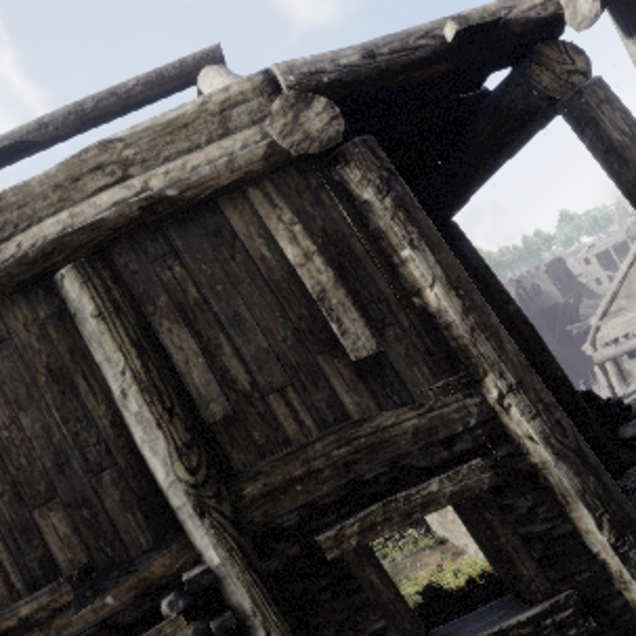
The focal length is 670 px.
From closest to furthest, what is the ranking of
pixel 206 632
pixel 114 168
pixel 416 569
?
pixel 206 632 < pixel 114 168 < pixel 416 569

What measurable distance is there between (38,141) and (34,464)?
673 centimetres

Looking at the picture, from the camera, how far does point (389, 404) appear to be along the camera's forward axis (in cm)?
513

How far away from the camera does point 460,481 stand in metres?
4.98

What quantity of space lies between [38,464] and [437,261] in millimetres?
3395

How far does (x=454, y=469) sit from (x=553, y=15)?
382cm

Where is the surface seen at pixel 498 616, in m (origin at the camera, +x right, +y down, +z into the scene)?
(1.35, 2.23, 5.03)

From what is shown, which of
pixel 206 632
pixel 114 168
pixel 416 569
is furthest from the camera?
pixel 416 569

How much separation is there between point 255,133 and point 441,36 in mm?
1727

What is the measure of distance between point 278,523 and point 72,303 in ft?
7.52

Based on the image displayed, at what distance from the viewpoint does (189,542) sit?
491cm

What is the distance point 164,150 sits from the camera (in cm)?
541

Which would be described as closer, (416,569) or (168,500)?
(168,500)

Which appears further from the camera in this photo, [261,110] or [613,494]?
[261,110]

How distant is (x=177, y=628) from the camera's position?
4.73 m

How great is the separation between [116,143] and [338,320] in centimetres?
231

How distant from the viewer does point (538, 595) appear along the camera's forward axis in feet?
16.2

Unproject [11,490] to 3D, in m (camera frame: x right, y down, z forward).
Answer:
(-2.29, 1.28, 4.93)

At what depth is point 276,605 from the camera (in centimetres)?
478

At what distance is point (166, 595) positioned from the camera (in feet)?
15.8

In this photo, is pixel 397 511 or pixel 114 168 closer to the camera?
pixel 397 511

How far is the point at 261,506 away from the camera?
195 inches

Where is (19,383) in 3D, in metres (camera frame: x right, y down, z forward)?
(-2.28, 0.50, 5.06)
